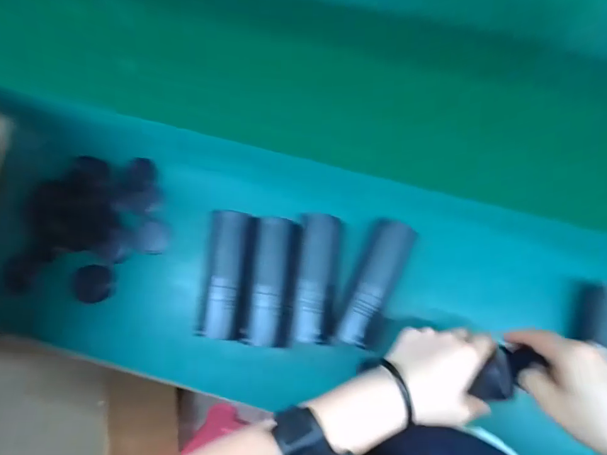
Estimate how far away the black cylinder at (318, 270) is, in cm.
49.5
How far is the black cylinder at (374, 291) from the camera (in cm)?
50.1
